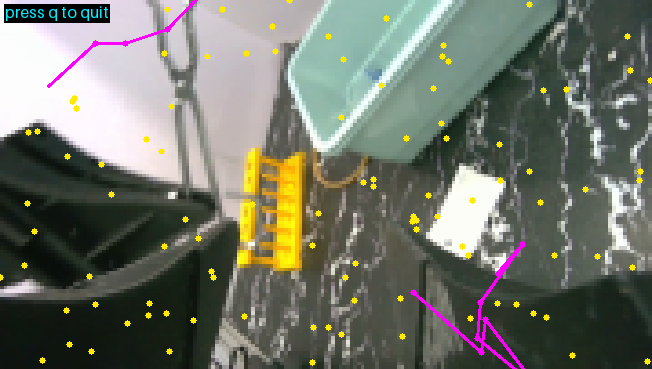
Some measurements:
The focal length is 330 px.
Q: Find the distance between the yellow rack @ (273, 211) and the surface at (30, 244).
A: Approximately 430 millimeters.
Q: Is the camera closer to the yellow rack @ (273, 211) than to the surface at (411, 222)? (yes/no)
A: No.
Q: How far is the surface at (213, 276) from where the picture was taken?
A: Roughly 118 millimeters.
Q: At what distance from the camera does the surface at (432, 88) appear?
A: 352 millimeters or so.
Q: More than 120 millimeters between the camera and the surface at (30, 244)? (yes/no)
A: Yes.
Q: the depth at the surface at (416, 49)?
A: The surface at (416, 49) sits about 299 millimeters away.
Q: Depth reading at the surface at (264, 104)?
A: Looks like 914 millimeters.
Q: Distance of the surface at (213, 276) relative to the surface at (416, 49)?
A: It's about 268 millimeters.
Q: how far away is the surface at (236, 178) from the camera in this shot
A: It's about 867 millimeters away.
